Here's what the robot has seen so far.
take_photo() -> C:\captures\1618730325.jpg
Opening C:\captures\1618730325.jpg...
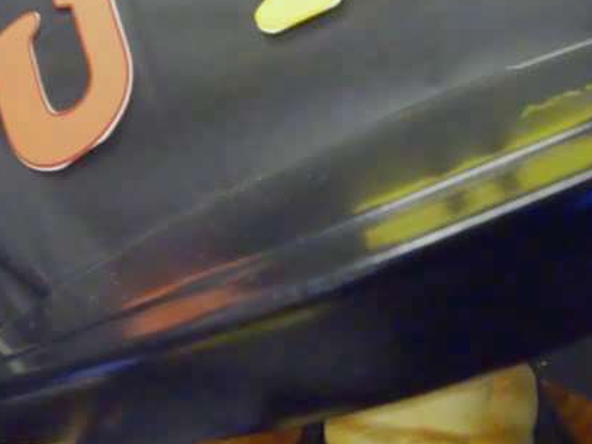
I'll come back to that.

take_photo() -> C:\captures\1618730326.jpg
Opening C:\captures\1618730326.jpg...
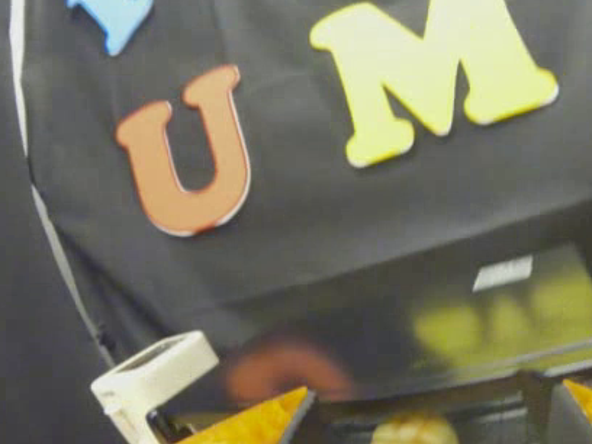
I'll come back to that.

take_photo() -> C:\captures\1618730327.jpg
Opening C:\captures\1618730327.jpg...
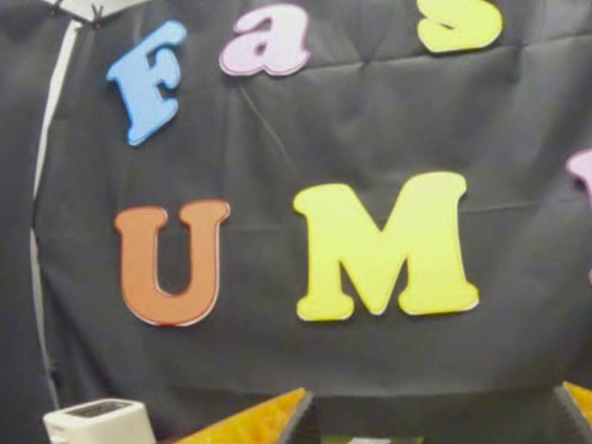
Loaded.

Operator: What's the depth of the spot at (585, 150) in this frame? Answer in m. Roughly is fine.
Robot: About 0.75 m.
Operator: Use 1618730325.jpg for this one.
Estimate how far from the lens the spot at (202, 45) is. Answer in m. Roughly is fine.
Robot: Approximately 0.52 m.
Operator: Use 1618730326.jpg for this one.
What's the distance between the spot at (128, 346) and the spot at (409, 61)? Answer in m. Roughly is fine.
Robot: Approximately 0.91 m.
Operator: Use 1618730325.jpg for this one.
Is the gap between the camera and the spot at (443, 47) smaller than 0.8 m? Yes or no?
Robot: Yes
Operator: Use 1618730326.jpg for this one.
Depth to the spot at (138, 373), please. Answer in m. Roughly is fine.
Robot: I'd estimate 0.64 m.
